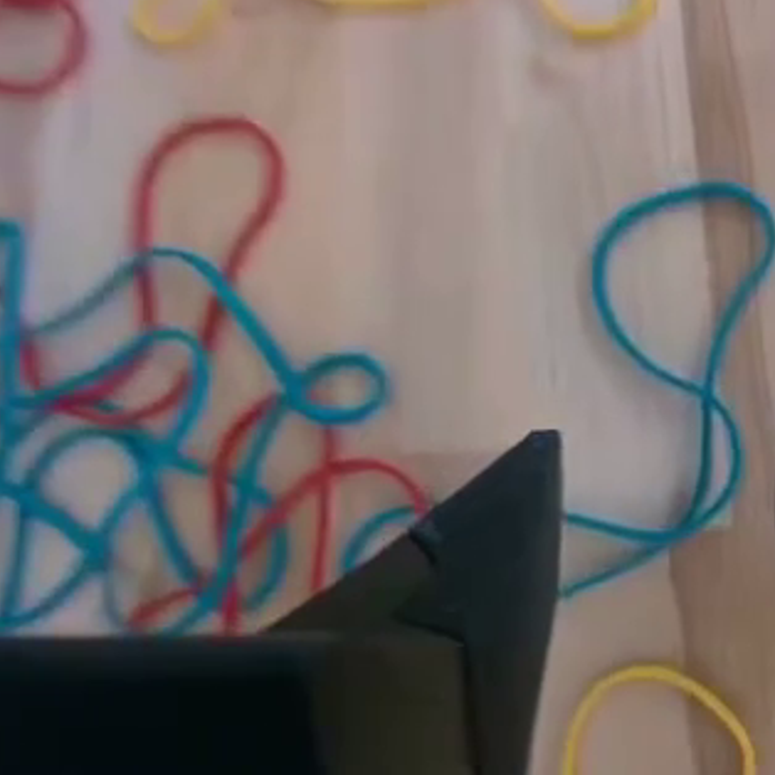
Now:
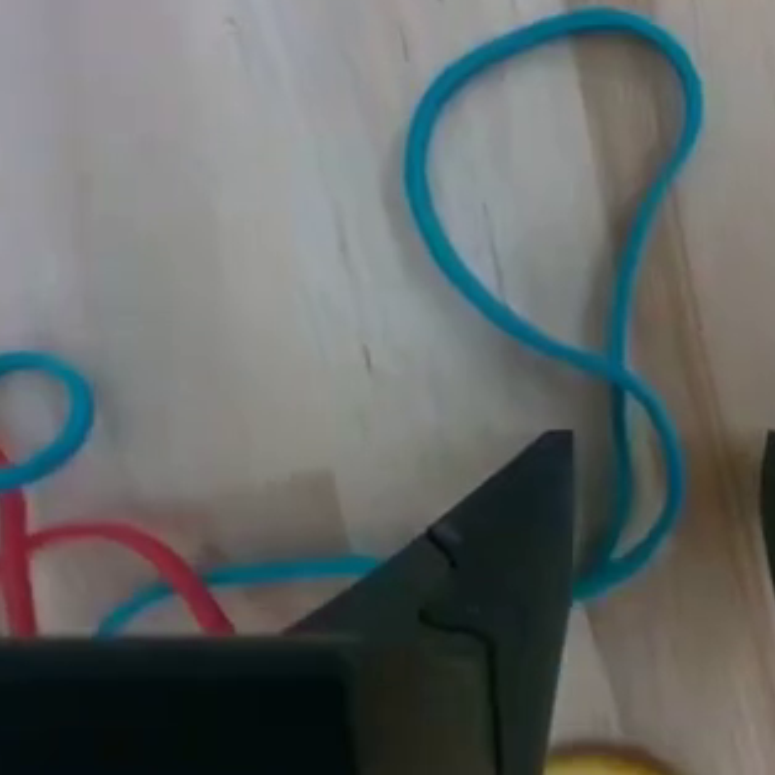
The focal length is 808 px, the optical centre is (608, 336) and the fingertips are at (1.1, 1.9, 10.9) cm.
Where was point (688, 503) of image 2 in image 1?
[746, 482]
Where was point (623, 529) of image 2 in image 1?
[701, 494]
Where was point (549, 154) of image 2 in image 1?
[681, 260]
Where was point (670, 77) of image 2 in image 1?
[760, 224]
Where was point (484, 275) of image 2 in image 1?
[631, 328]
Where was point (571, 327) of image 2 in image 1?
[682, 364]
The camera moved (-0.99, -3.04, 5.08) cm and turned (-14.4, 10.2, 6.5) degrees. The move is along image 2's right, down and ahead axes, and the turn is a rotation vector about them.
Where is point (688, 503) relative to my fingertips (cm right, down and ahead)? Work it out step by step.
Same point in image 1: (746, 482)
Lens distortion: small
Without the rotation = (746, 482) rotated by (14.4, -10.2, -6.5) degrees = (603, 269)
Parallax in y = 269 - 503 = -234 px
Pixels from centre = 269 - 336 = -67 px
Depth = (focal length * move down - pixels from centre * move ahead) / parallax = (808 * (-3.04) - (-67) * 5.08) / (-234) = (-2456.32 - (-340.36)) / (-234) = -2115.96 / (-234) = 9.0 cm
Right of the camera = (x - centre x) * depth / focal length = (688 - 608) * 9.0 / 808 = 0.9 cm
Down from the camera = (y - centre y) * depth / focal length = (503 - 336) * 9.0 / 808 = 1.9 cm
From the fingertips = (right, down, depth) - fingertips = (0.9, 1.9, 9.0) - (1.1, 1.9, 10.9) = (-0.2, 0.0, -1.9) cm
Is that point where the fingertips would close? yes
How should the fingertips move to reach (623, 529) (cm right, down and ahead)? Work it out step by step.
Same point in image 1: (701, 494)
Lens distortion: small
Without the rotation = (701, 494) rotated by (14.4, -10.2, -6.5) degrees = (561, 285)
Parallax in y = 285 - 529 = -244 px
Pixels from centre = 285 - 336 = -51 px
Depth = (focal length * move down - pixels from centre * move ahead) / parallax = (808 * (-3.04) - (-51) * 5.08) / (-244) = (-2456.32 - (-259.08)) / (-244) = -2197.24 / (-244) = 9.0 cm
Right of the camera = (x - centre x) * depth / focal length = (623 - 608) * 9.0 / 808 = 0.2 cm
Down from the camera = (y - centre y) * depth / focal length = (529 - 336) * 9.0 / 808 = 2.1 cm
From the fingertips = (right, down, depth) - fingertips = (0.2, 2.1, 9.0) - (1.1, 1.9, 10.9) = (-0.9, 0.2, -1.9) cm
Is that point where the fingertips would close? yes
